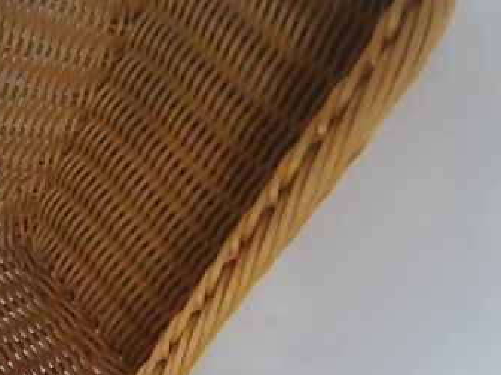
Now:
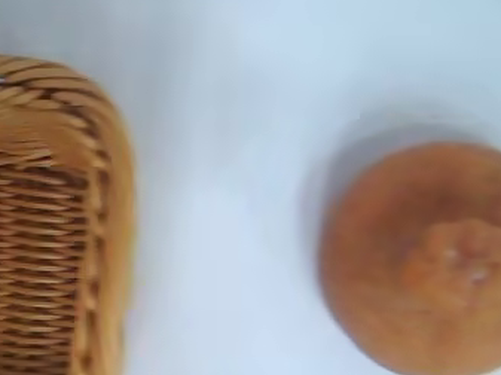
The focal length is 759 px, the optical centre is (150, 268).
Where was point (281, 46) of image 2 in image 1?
out of view
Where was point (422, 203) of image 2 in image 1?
out of view
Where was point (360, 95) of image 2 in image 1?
out of view
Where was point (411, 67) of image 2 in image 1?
out of view
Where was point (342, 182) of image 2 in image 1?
out of view
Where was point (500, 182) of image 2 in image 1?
out of view
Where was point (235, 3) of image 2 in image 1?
out of view
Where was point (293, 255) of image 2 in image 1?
out of view
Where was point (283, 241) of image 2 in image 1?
out of view
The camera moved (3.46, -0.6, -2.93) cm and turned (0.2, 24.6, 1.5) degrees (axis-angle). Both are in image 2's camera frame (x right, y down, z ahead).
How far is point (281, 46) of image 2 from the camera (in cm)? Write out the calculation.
Same point in image 1: out of view, so can't triangulate
Depth ≈ 29.7 cm
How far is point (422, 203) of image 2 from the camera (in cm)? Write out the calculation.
Same point in image 1: out of view, so can't triangulate
Depth ≈ 25.0 cm
